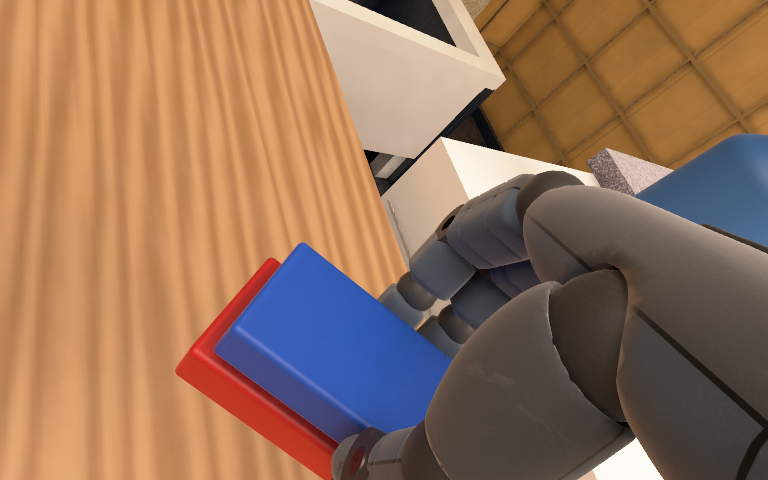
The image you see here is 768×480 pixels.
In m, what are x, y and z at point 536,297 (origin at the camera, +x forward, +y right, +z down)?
(0.075, 0.024, 0.009)

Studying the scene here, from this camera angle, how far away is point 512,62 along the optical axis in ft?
7.807

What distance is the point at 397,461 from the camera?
0.312ft

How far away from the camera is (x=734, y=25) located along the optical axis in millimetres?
1652

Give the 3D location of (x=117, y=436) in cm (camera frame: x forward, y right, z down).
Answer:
(21.3, -12.2, 9.0)

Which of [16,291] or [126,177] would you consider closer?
[16,291]

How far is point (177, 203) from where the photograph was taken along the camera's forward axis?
293 millimetres

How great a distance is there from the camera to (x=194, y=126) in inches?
13.11

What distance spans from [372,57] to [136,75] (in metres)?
0.953

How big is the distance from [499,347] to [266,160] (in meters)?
0.312

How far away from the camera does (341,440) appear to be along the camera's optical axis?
13.6 centimetres

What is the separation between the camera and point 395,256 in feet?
1.261

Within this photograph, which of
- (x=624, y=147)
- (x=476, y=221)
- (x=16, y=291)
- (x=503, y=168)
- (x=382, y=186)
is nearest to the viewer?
(x=476, y=221)

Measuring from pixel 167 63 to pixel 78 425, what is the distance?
0.850 ft

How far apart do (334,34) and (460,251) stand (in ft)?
3.552

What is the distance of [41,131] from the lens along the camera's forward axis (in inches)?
10.49

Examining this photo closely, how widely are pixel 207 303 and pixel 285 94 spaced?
0.217 m

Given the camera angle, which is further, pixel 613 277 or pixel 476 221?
pixel 476 221

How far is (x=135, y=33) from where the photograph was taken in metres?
0.347

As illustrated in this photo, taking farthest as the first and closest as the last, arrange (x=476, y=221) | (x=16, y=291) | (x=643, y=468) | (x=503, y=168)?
1. (x=503, y=168)
2. (x=643, y=468)
3. (x=16, y=291)
4. (x=476, y=221)

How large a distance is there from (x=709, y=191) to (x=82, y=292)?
0.443 metres

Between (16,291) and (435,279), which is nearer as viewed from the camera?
(435,279)

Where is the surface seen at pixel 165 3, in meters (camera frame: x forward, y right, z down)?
(0.382, -0.179, -0.194)
